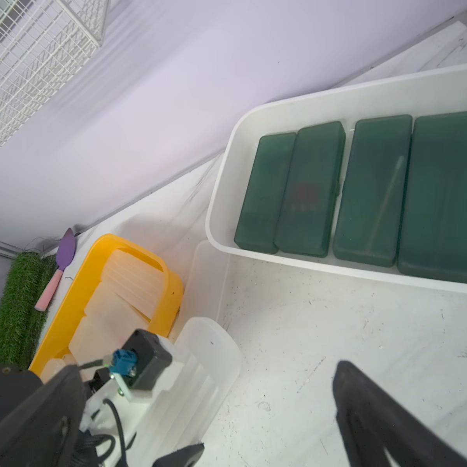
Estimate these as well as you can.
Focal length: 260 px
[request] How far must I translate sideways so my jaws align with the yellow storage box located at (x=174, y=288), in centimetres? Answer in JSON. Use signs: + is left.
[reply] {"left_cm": 5.2}
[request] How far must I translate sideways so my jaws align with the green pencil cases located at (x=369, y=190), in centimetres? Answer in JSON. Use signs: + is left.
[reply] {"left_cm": -21.3}
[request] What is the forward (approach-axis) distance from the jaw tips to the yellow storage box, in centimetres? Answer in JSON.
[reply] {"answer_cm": 28.9}
